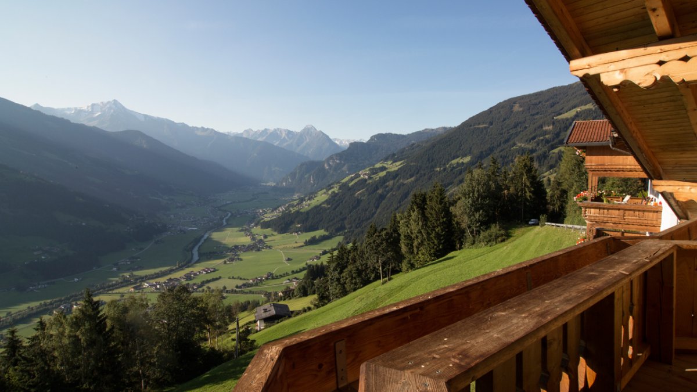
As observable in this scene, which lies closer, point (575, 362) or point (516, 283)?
point (575, 362)

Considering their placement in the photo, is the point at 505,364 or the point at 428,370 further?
the point at 505,364

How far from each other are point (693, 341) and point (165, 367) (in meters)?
37.8

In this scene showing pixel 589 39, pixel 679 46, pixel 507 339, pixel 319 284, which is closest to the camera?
pixel 507 339

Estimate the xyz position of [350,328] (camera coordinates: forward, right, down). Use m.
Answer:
(1.75, 0.01, 0.67)

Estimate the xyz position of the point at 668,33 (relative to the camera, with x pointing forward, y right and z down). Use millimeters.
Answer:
(4074, 3754, -1902)

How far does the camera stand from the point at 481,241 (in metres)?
37.2

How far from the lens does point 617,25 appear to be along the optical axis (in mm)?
4664

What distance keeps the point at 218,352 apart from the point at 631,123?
1618 inches

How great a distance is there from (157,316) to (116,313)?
11.6ft

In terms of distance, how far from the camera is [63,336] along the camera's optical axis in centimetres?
3036

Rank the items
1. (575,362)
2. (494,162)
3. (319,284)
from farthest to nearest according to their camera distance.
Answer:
(319,284)
(494,162)
(575,362)

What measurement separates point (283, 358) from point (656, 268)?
3.39 metres

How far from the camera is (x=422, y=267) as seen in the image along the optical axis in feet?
130

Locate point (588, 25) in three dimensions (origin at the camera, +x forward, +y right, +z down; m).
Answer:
(4.72, 3.27, -2.32)

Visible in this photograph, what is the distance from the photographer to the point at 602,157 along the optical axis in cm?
1642

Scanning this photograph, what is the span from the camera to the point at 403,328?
1.95 metres

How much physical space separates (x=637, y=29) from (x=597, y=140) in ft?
46.1

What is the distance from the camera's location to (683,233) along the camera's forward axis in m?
4.71

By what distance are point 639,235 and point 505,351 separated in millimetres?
4433

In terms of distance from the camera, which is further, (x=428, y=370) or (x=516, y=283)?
(x=516, y=283)

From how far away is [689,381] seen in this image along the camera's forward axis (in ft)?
9.14

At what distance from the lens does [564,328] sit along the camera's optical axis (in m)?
2.05
